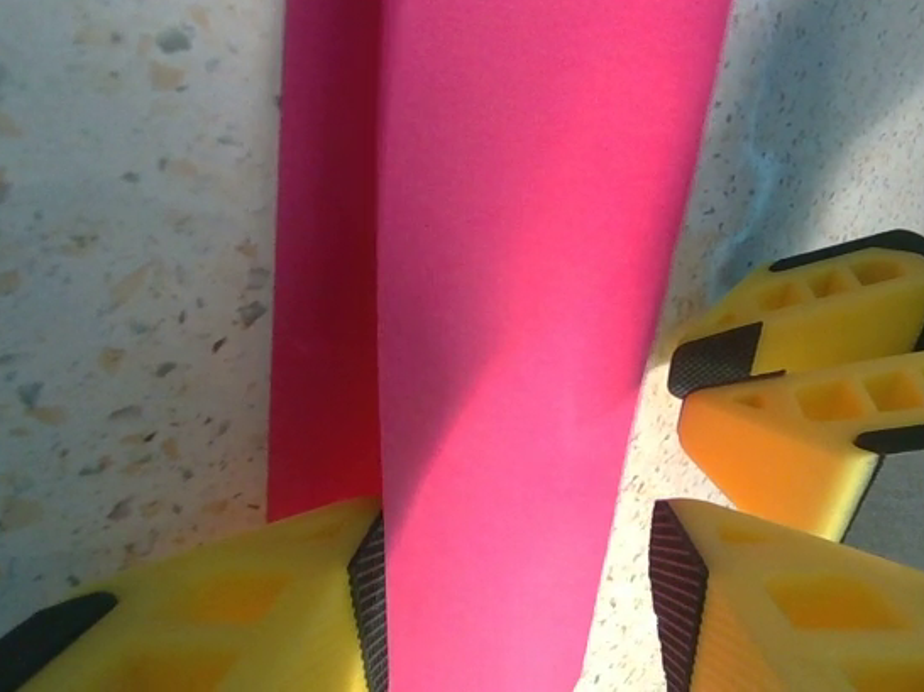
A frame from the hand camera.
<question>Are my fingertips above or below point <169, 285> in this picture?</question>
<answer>Below.</answer>
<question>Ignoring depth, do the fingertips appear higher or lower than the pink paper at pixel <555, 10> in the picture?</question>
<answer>Lower.</answer>
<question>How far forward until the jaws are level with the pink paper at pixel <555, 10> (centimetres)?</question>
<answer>Around 4.3 cm.</answer>
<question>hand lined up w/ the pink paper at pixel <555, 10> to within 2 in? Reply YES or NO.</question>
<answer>NO.</answer>
